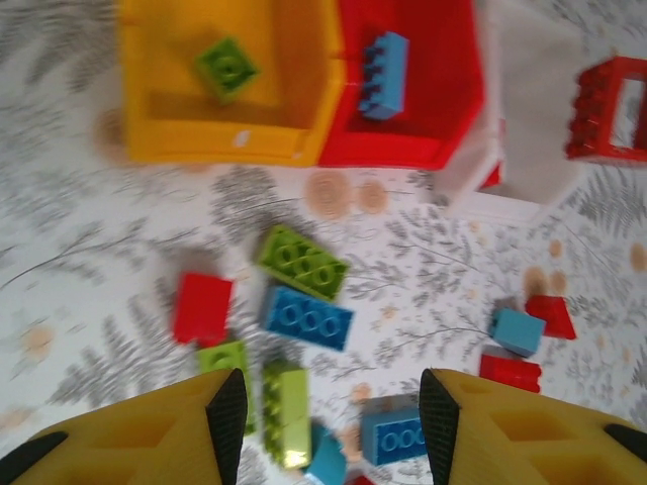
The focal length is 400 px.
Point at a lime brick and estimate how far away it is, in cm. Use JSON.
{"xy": [226, 66], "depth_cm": 26.2}
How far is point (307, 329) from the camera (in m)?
0.275
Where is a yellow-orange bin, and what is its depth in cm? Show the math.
Location: (222, 141)
Edge pixels: (124, 83), (344, 83)
Apparent size = 344 − 124 = 220 px
Physical size ≈ 12.0 cm
Distance = focal length × physical size ÷ apparent size = 400 × 12.0 ÷ 220 = 21.8 cm
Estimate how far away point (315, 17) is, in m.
0.242
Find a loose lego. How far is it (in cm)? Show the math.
Location: (301, 263)
Edge pixels: (262, 242), (340, 285)
Apparent size = √((340 − 262)² + (285 − 242)²) = 89 px
Physical size ≈ 6.6 cm
Distance = focal length × physical size ÷ apparent size = 400 × 6.6 ÷ 89 = 29.7 cm
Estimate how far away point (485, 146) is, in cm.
29.3
